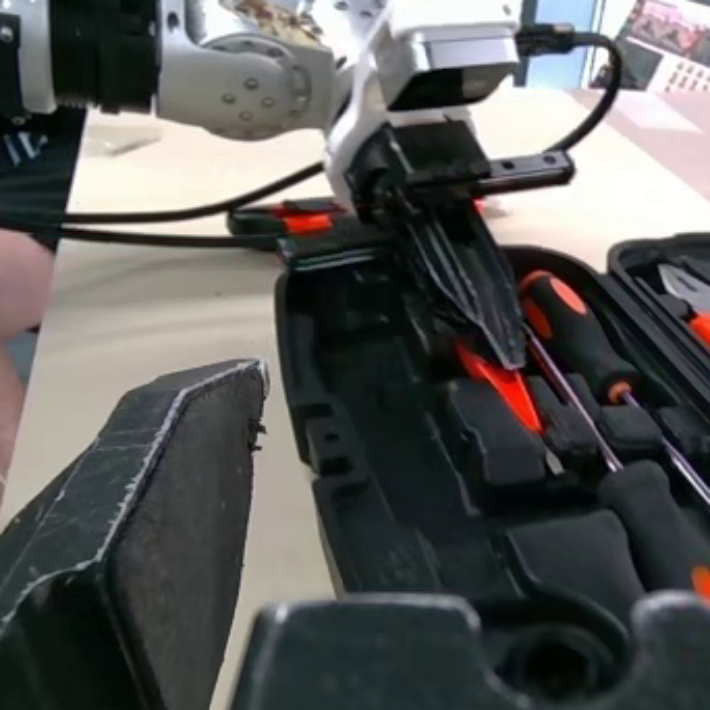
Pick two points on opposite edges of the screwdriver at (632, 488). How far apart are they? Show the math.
Real span ≈ 2.0 cm
Opposite edges: (608, 507), (659, 468)
Span in the image = √((659 − 608)² + (507 − 468)²) = 64 px
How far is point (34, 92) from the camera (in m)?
0.31
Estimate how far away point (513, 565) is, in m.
0.23
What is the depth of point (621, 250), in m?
0.39
